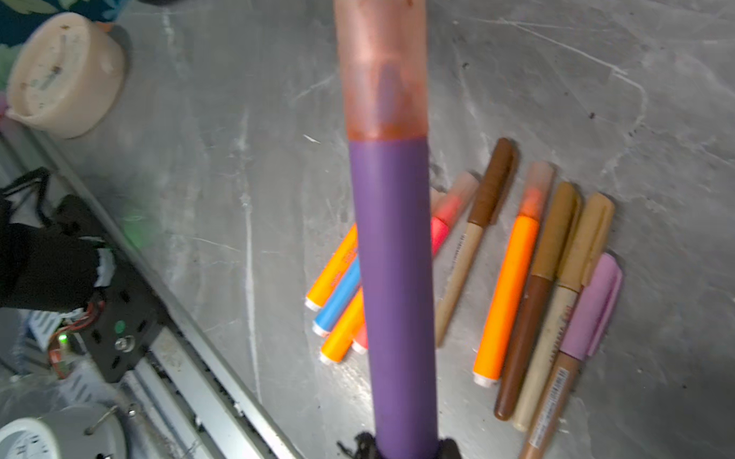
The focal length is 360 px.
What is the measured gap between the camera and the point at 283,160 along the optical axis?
0.319m

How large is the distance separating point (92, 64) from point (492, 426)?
0.492 m

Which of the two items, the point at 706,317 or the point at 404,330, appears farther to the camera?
the point at 706,317

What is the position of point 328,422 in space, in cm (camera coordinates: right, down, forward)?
(-2.5, 12.2, 24.0)

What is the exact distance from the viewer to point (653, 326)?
18.3 centimetres

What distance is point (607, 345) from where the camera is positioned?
0.189 metres

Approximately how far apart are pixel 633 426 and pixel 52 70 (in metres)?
0.609

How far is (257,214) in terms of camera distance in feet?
1.029

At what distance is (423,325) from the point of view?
0.067 m

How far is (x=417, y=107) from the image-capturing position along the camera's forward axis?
0.061 meters

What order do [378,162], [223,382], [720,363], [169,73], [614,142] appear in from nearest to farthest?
[378,162] → [720,363] → [614,142] → [223,382] → [169,73]

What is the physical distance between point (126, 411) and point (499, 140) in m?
0.348

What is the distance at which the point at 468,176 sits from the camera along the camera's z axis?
243mm

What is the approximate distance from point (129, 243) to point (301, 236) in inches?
7.52

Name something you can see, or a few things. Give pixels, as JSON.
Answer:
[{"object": "purple pen", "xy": [395, 287]}]

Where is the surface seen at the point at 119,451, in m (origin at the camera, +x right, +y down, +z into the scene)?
(-0.188, 0.159, 0.283)

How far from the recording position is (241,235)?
0.315 m

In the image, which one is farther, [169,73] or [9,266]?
[169,73]
